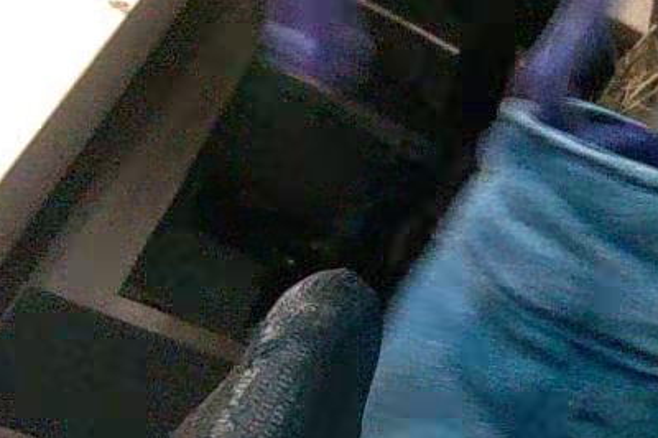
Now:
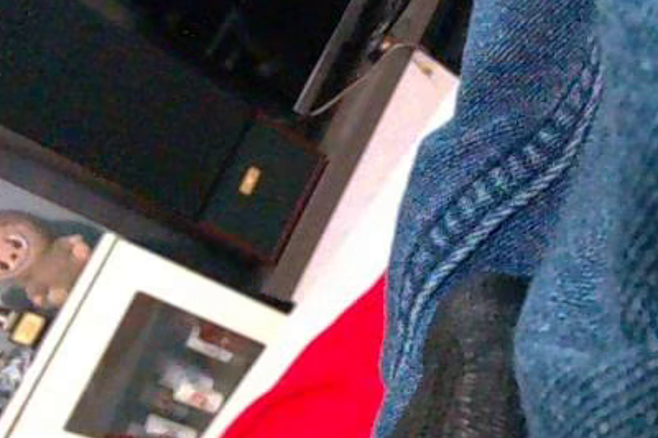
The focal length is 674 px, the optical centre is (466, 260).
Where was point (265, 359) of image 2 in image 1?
out of view
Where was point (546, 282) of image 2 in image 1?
moved
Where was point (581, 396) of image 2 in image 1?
moved
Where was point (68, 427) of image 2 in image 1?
out of view
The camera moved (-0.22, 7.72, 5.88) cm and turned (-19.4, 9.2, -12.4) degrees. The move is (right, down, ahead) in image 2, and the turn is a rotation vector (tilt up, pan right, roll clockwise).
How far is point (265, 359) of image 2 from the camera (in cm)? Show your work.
Match in image 1: out of view, so can't triangulate
Depth by eye ~ 73.9 cm
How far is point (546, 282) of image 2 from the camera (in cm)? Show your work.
Match in image 1: it moved, so can't triangulate
Depth by eye ~ 6.4 cm
